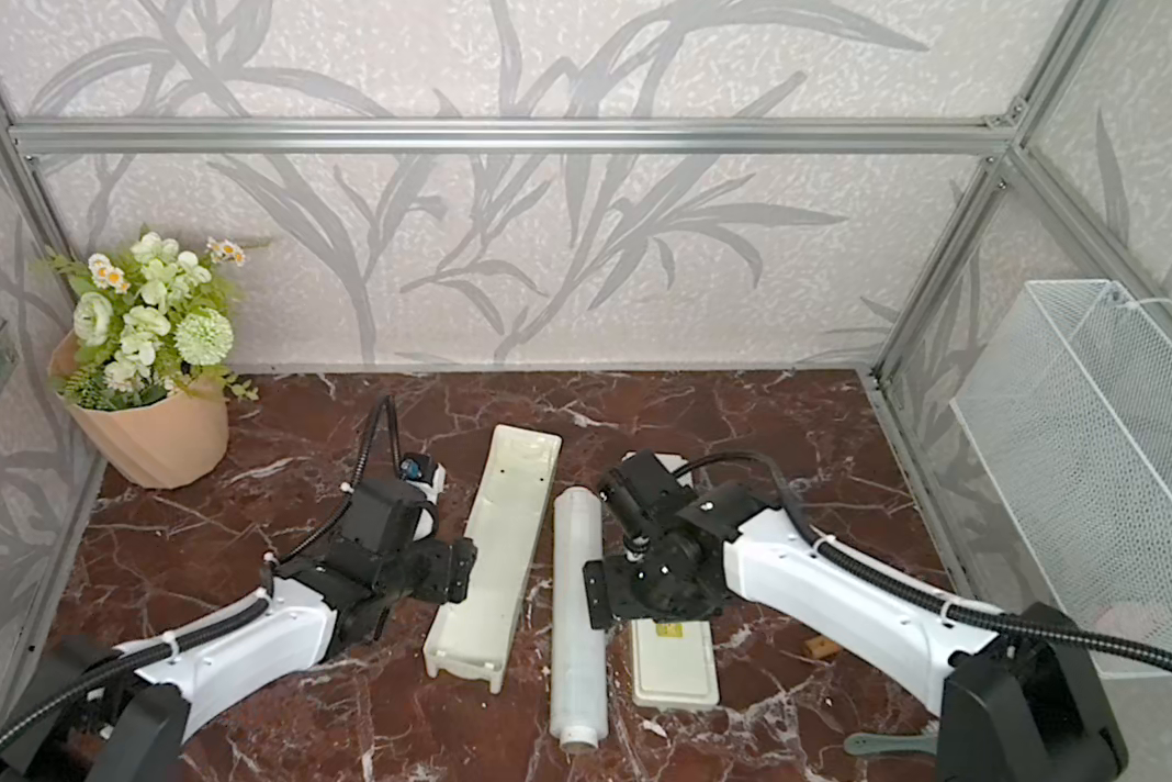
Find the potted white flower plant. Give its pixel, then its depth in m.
(142, 360), 0.885 m
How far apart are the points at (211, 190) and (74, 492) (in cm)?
46.9
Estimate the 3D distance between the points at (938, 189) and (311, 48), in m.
0.807
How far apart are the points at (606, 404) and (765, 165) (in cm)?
38.3
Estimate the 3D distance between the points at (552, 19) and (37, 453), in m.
0.840
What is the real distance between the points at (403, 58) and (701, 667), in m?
0.762
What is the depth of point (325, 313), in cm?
120.5
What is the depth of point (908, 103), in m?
0.957
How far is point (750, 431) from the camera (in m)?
1.162
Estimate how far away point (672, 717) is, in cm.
89.2
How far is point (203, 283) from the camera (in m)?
0.882
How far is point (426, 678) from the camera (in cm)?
92.1
